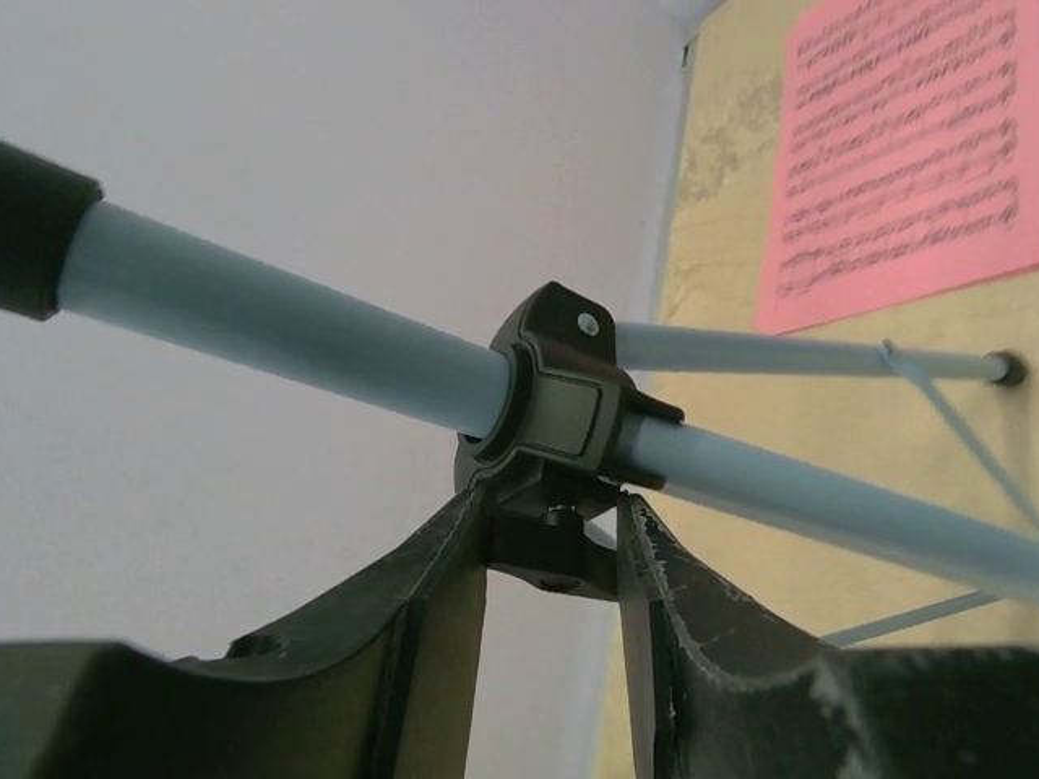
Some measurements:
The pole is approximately 0.018 m in width.
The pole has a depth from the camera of 0.123 m.
